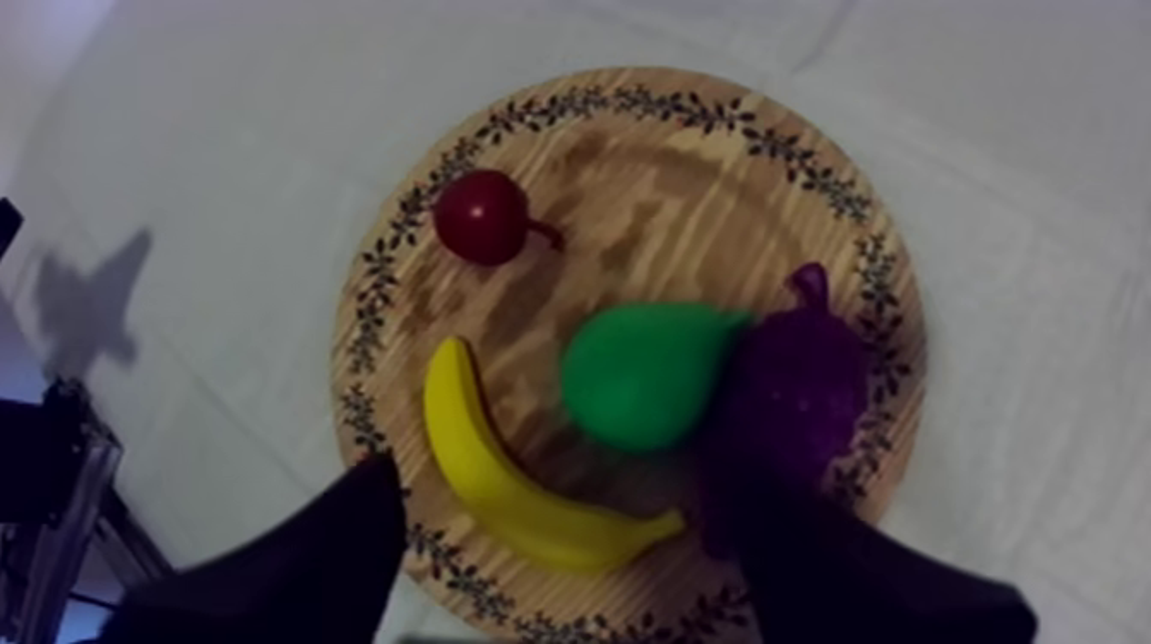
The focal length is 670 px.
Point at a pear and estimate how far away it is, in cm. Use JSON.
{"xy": [644, 357], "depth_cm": 26.4}
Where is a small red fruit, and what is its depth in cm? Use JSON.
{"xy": [482, 218], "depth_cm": 31.1}
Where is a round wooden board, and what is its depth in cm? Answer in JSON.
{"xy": [701, 192], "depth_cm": 33.1}
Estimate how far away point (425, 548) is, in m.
0.32
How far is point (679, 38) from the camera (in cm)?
35.4
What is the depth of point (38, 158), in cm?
51.6
